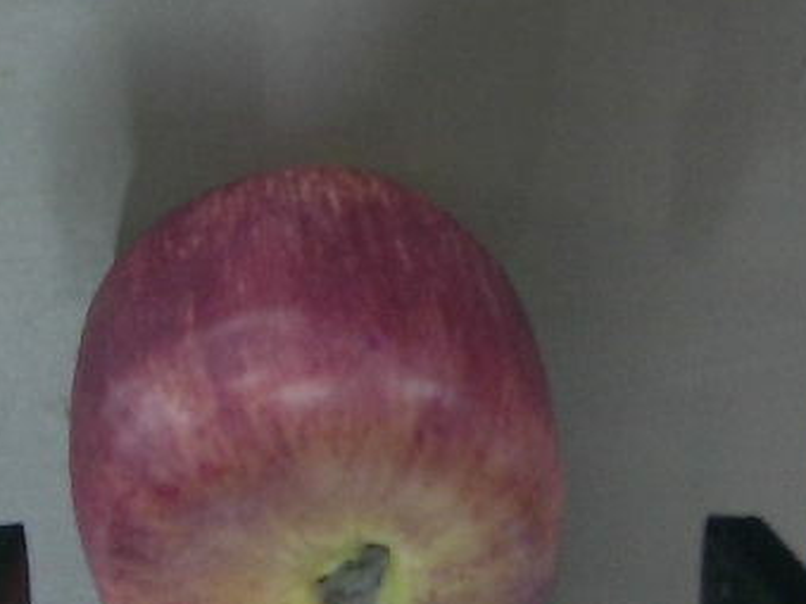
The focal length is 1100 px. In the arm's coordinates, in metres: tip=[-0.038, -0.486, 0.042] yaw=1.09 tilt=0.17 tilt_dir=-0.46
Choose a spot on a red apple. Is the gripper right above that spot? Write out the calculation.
Red apple: at (317, 467)
Where the gripper would land: (358, 544)
Error right in the picture ~ -0.007 m
Error up in the picture ~ 0.024 m
Picture right, in the arm's axes = (cos(yaw), sin(yaw)) = (cos(1.09), sin(1.09)) = (0.462, 0.887)
Picture up, in the arm's axes = (-sin(yaw), cos(yaw)) = (-0.887, 0.462)
Move = error right * picture right + error up * picture up = -0.007 * (0.462, 0.887) + 0.024 * (-0.887, 0.462) = (-0.025, 0.005) m
Target = tip + move = (-0.038, -0.486) + (-0.025, 0.005) = (-0.063, -0.481) m
Distance to move = sqrt((-0.025)**2 + 0.005**2) = 0.025 m
Lined up (within 0.02 m)? 0.025 >= 0.02, so no
